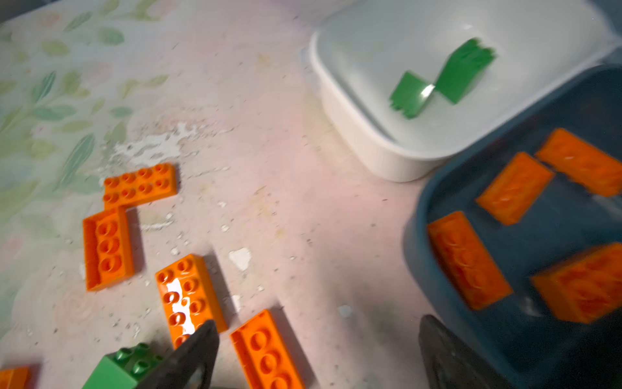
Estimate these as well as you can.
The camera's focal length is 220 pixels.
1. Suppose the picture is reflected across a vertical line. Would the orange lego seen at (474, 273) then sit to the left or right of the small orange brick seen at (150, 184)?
Left
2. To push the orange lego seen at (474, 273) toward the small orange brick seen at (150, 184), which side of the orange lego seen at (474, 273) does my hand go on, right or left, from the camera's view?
Right
